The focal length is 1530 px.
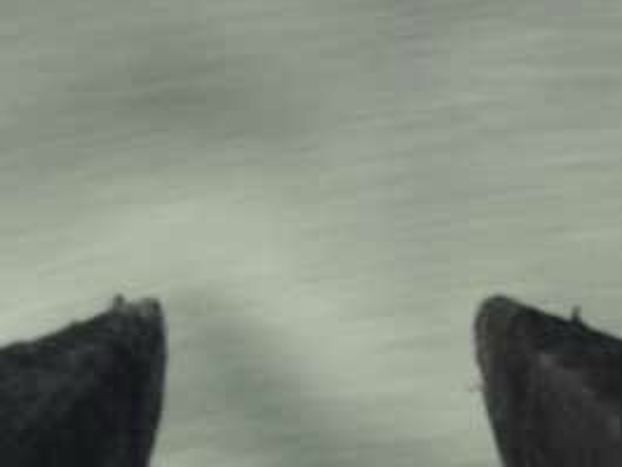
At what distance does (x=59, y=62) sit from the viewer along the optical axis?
0.904ft

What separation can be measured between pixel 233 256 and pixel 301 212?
0.049 ft

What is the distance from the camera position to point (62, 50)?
275 millimetres

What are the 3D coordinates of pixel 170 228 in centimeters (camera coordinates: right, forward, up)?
(-2.6, 28.1, 0.1)

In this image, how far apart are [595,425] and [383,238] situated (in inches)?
6.63

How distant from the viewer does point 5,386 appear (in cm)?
11.6

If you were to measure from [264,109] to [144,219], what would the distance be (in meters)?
0.03

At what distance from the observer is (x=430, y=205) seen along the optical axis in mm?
280

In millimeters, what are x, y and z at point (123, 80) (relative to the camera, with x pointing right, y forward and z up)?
(-34, 276, 28)

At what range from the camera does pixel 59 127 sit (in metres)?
0.28

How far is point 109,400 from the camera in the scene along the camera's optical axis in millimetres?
123

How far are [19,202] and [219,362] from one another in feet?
0.15

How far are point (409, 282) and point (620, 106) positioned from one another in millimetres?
50

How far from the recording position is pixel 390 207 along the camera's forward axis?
11.01 inches

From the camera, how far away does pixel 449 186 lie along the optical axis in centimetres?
27.9

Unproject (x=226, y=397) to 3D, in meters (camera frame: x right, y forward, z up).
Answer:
(-0.016, 0.286, -0.031)

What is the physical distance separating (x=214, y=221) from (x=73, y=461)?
0.17 metres

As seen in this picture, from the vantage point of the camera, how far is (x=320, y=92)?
0.906 feet
